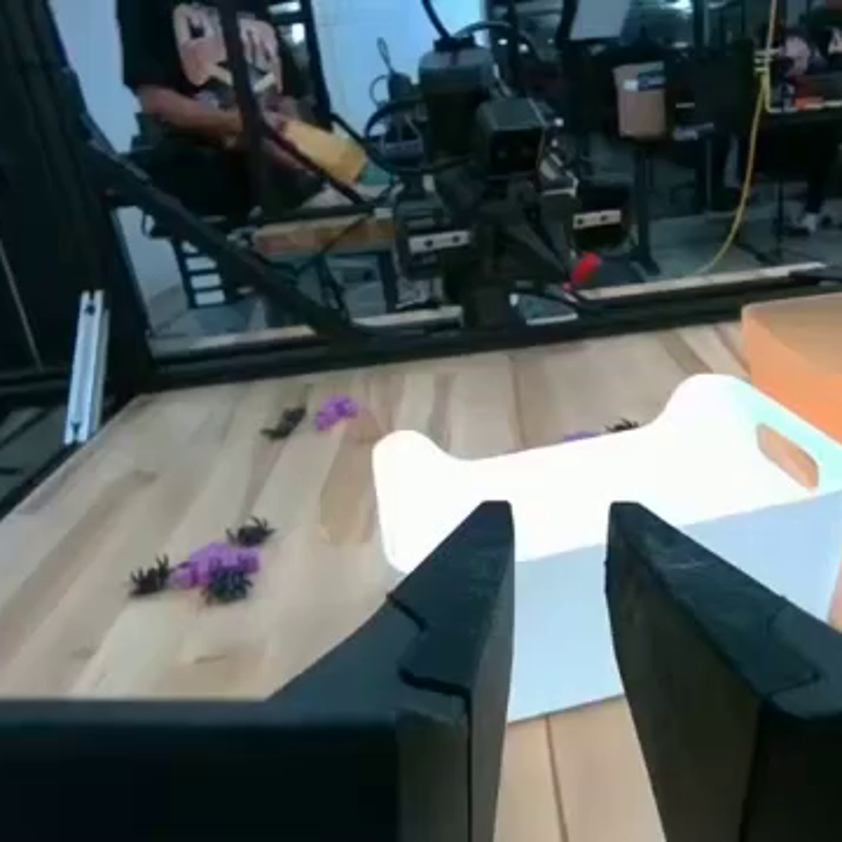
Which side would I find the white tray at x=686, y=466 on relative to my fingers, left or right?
Right

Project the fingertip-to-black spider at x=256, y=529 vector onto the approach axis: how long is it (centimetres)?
About 32.0 centimetres

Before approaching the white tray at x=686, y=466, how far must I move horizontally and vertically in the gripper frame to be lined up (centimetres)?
9.1 centimetres to the right, 11.6 centimetres down

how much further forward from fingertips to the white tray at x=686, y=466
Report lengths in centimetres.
About 29.2 centimetres

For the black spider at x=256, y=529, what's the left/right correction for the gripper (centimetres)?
16.3 centimetres to the left

